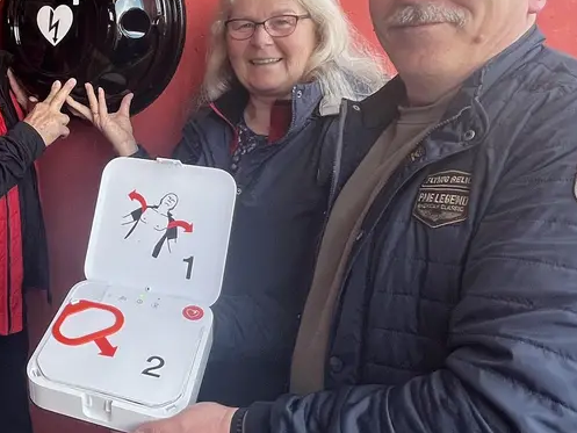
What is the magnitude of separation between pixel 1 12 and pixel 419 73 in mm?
1529

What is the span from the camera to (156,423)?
1.28m

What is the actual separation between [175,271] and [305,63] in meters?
0.58

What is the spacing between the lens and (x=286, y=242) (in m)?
1.72

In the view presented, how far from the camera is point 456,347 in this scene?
106cm

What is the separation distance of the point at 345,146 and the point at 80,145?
108 cm

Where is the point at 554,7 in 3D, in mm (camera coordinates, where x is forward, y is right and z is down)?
(1801, 570, -456)

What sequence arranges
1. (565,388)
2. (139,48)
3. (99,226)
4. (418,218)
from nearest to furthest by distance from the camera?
(565,388) → (418,218) → (99,226) → (139,48)

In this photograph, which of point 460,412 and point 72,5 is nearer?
point 460,412

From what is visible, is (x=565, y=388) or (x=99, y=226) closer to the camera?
(x=565, y=388)

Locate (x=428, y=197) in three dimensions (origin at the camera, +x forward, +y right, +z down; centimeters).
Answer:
(116, 20, -3)

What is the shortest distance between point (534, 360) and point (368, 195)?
0.47 meters

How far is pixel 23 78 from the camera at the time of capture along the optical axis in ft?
7.49

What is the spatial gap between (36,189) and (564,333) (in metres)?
1.67

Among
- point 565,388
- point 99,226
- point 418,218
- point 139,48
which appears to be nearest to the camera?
point 565,388

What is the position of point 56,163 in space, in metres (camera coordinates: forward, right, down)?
(2.45, -0.77, -0.17)

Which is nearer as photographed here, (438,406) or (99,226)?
(438,406)

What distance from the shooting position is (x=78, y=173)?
241 cm

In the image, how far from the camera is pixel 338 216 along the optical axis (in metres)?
1.42

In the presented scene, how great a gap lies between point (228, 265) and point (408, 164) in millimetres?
701

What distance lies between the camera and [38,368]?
4.62 feet

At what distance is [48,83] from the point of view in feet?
7.39

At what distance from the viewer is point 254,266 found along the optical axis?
1.77m
